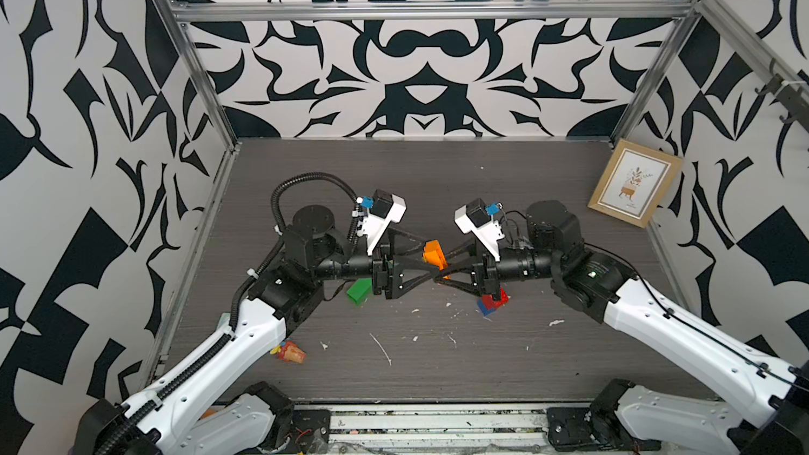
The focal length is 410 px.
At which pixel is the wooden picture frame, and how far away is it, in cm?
(634, 180), 101.8 cm
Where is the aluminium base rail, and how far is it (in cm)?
(293, 433), 74.5 cm
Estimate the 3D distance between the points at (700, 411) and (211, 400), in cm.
60.9
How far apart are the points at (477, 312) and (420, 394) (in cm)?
20.9
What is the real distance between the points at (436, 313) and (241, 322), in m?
0.492
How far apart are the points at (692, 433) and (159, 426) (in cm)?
63.2
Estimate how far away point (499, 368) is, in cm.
84.0
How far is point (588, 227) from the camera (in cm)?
105.5
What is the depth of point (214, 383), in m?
0.451
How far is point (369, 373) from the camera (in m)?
0.823
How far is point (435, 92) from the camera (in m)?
1.150
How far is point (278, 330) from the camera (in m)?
0.526
